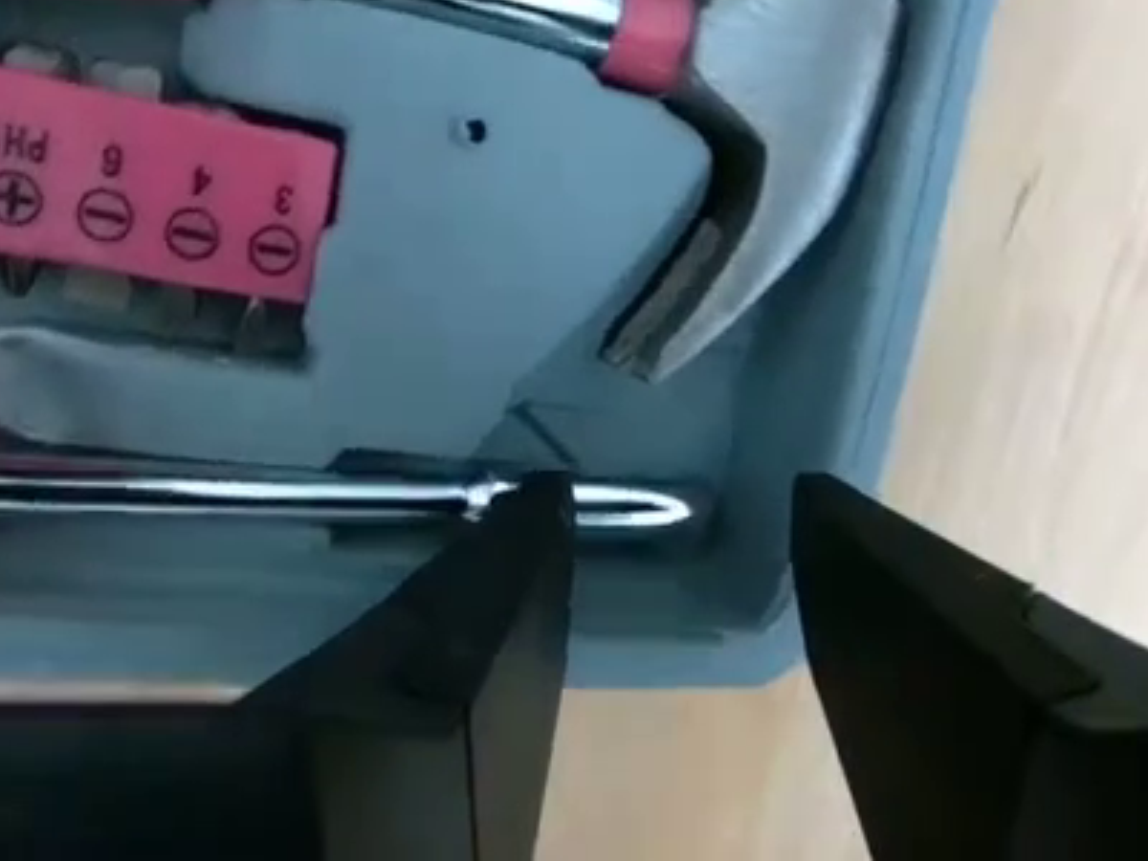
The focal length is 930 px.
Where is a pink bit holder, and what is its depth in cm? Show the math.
Pixel: (30, 170)
Edges: (17, 256), (46, 77)
Span in pixels = √((46 − 17)² + (256 − 77)²) = 181 px
Actual span ≈ 1.8 cm
Distance = focal length × actual span ÷ span in pixels = 930 × 1.8 ÷ 181 = 9.2 cm
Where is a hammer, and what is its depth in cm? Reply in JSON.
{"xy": [744, 101], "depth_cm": 10.8}
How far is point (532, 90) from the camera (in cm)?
10.3
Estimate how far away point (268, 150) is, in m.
0.097
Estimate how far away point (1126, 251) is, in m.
0.156
